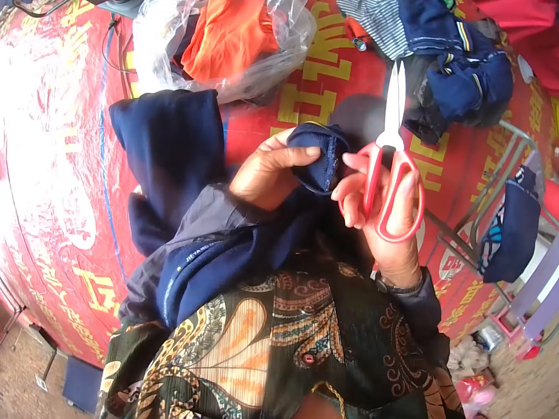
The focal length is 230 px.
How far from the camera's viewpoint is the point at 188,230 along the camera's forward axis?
9.76 inches

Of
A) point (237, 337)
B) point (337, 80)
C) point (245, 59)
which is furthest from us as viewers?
point (337, 80)

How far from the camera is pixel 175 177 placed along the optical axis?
0.987 feet

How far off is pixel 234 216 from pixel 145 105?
0.738ft

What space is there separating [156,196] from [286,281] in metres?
0.219

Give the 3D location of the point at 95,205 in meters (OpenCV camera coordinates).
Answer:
(-0.807, -0.024, 0.773)

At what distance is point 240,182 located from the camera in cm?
24.2

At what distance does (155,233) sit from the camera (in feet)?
0.994

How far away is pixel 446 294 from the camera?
3.747ft

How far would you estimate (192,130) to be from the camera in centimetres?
29.3

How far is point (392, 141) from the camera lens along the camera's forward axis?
0.668 ft

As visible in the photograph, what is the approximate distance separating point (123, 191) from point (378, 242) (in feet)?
2.908

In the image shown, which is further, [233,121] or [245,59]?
[233,121]

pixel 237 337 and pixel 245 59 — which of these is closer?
pixel 237 337

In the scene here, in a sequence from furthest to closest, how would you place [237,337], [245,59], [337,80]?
1. [337,80]
2. [245,59]
3. [237,337]

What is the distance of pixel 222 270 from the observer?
0.679ft

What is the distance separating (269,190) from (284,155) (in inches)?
1.68

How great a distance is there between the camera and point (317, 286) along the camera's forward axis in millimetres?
225

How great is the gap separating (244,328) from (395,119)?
0.242 m

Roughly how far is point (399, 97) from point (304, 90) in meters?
0.544

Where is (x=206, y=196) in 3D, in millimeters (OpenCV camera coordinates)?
(-83, -15, 253)

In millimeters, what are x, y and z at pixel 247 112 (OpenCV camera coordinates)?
(-98, -304, 676)
